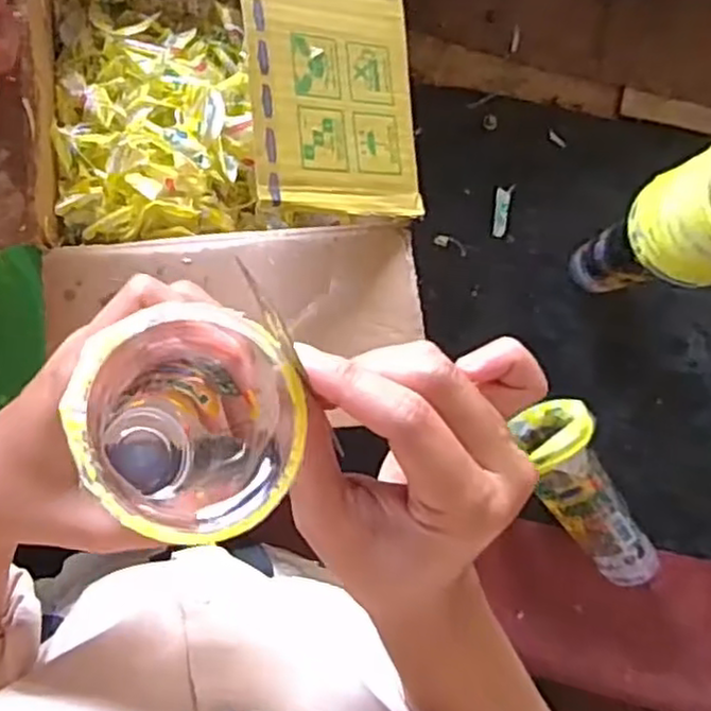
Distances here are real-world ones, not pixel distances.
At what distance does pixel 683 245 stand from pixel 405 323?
16.2 centimetres

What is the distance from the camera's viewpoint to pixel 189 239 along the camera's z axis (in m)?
0.442

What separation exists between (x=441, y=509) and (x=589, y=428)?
13.78 inches

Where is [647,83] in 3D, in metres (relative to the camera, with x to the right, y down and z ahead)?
(0.223, -0.226, 0.666)

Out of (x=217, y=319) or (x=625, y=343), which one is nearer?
(x=217, y=319)

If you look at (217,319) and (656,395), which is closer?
(217,319)

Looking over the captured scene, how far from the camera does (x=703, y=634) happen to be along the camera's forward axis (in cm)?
63.7

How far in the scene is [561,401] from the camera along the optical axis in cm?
59.1

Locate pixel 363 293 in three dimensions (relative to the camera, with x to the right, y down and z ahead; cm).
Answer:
(-0.2, -3.9, 45.9)

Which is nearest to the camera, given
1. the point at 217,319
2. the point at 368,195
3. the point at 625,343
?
the point at 217,319

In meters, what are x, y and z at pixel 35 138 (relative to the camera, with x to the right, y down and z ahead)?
(-0.202, -0.138, 0.418)

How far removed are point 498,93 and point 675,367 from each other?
25.5 centimetres

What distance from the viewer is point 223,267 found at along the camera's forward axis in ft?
1.438

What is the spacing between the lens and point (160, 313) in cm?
22.4

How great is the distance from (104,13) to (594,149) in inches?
15.72

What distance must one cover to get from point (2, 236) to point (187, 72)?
182 mm

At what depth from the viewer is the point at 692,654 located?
24.88 inches

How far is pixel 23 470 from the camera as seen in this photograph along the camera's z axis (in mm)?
234

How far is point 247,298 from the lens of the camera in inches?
17.34

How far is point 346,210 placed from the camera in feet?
1.419

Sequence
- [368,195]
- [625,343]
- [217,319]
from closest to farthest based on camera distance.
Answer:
[217,319]
[368,195]
[625,343]

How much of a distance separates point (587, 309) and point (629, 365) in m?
0.055

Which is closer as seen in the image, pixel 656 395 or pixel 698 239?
pixel 698 239
